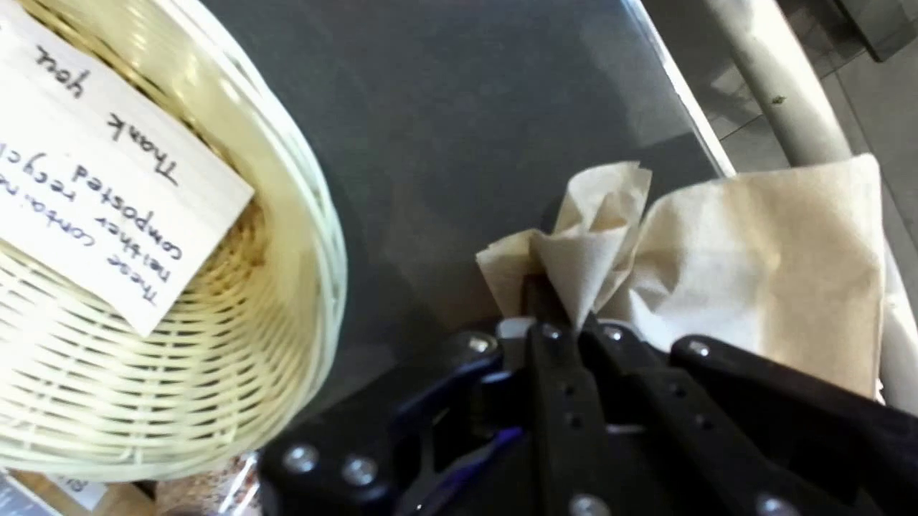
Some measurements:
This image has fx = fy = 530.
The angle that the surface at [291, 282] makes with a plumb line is 36°.
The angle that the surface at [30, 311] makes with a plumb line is 33°.
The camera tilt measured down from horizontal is 67°.
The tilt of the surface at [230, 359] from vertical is 32°.
